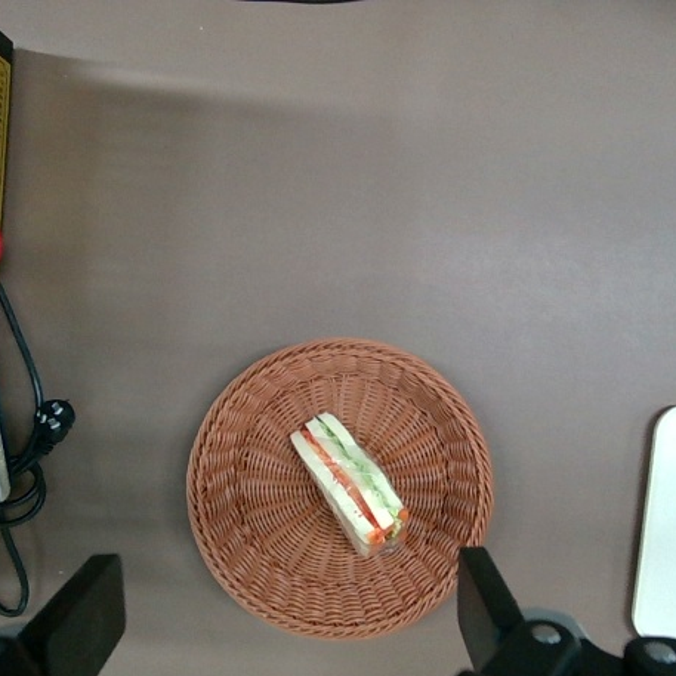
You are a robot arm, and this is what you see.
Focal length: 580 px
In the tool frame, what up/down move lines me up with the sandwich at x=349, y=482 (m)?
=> Down 0.11 metres.
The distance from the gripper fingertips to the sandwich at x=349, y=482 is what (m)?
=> 0.35 metres.
